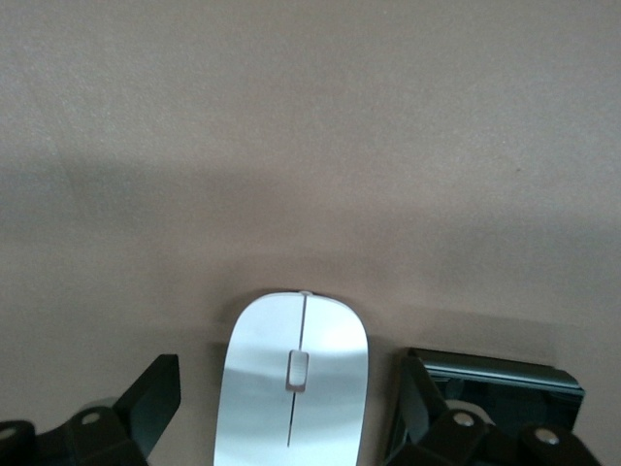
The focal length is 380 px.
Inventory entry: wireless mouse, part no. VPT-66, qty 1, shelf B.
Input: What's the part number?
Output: VPT-66
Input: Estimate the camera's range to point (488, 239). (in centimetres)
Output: Roughly 15.6 cm from the viewpoint.
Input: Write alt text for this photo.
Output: A pale computer mouse lies on a plain beige-grey surface between black gripper fingers, with a dark glossy object at the right.
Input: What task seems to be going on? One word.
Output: Grasping
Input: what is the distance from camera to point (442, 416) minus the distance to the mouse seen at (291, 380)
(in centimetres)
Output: Something like -3.3 cm.
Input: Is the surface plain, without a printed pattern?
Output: Yes, it's plain.
